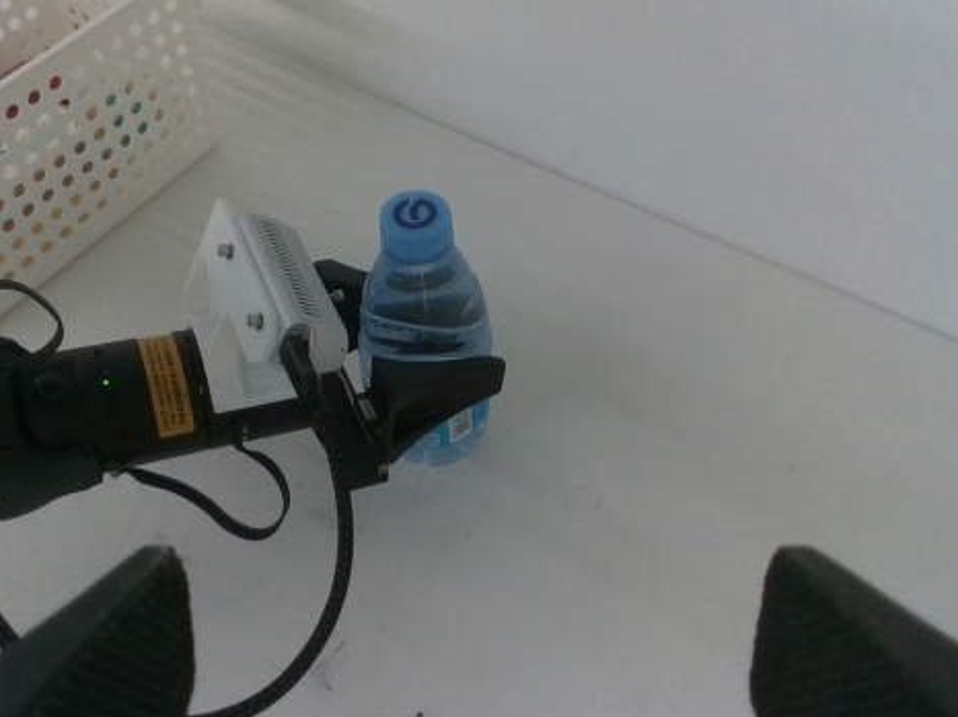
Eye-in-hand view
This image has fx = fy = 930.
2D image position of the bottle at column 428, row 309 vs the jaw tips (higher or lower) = higher
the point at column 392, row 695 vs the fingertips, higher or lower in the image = lower
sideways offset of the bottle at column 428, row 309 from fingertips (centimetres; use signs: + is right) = -0.6
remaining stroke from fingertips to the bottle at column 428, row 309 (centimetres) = 28.5
